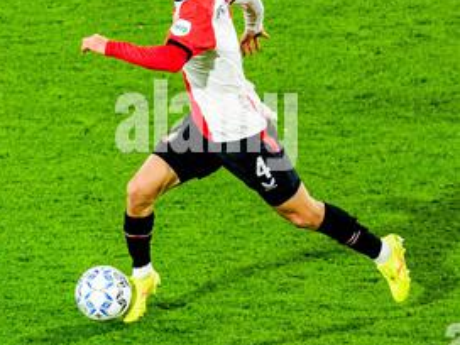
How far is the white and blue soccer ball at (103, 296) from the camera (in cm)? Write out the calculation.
Opposite edges: (74, 293), (132, 293)
True size ~ 30.3 cm
Size in the image = 132 - 74 = 58 px
Focal length ~ 2120 px
Distance from the camera = focal length * true size / size in the image = 2120 * 30.3 / 58 = 1107.5 cm
